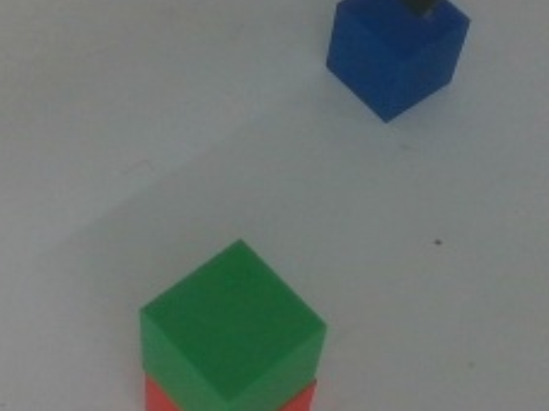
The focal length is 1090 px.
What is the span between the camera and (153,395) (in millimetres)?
457

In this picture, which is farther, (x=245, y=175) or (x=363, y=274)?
(x=245, y=175)

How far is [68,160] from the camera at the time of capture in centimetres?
58.4

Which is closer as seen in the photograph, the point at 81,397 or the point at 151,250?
the point at 81,397

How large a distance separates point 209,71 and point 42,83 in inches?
3.64

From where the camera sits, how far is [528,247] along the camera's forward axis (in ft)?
1.825

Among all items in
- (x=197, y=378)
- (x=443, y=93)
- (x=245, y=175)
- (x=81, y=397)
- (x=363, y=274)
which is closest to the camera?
(x=197, y=378)

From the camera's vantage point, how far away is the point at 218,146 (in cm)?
59.3

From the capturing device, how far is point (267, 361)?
1.297 feet

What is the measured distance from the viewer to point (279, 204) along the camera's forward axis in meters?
0.570

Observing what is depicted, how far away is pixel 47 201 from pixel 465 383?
231mm

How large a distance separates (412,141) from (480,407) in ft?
0.529

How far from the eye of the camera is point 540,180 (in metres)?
0.583

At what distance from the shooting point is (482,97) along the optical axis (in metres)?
0.618

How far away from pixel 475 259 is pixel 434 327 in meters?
0.047

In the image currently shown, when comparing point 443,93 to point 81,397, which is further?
point 443,93

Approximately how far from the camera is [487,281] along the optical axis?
54.4 cm

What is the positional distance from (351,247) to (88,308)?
0.134m

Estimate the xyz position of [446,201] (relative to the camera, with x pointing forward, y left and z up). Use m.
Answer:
(0.573, -0.091, 0.002)

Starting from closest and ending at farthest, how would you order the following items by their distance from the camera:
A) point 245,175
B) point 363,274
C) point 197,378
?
point 197,378
point 363,274
point 245,175

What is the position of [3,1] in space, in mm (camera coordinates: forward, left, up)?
(651, 158, 119)

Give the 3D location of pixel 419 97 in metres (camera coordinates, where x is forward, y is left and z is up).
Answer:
(0.608, -0.081, 0.060)
